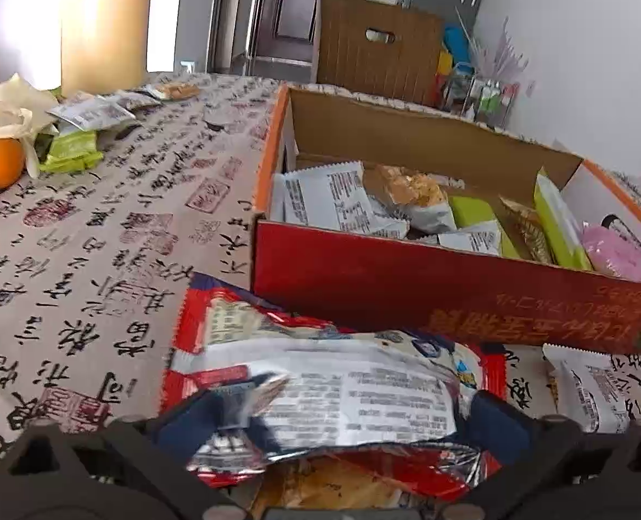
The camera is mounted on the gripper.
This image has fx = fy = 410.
Operator: How far do you reckon the red cardboard box @ column 457, row 287 is from the yellow thermos jug @ column 105, row 13?
Options: 56 cm | 19 cm | 96 cm | 33 cm
Robot: 56 cm
Operator: Estimate the distance that separates the tablecloth @ column 73, row 270 and the spot at pixel column 453, row 508.
Options: 49 cm | 25 cm | 98 cm | 12 cm
Robot: 25 cm
Operator: How far does the camera sit from the spot at pixel column 72, row 460?
Options: 3 cm | 7 cm
Robot: 7 cm
Operator: Where along the depth axis is the red cardboard box @ column 457, row 287, counting from the camera?
Options: 9 cm | 19 cm
Robot: 19 cm
